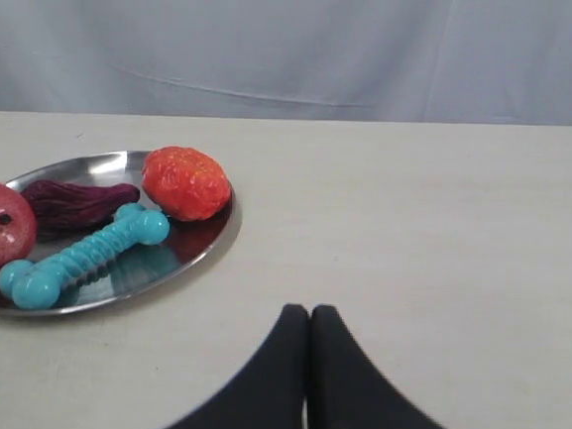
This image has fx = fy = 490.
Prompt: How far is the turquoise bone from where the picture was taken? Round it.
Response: About 41 centimeters.

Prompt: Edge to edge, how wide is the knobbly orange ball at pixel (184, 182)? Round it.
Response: 8 centimeters

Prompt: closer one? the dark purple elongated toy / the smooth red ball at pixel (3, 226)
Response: The smooth red ball, I think.

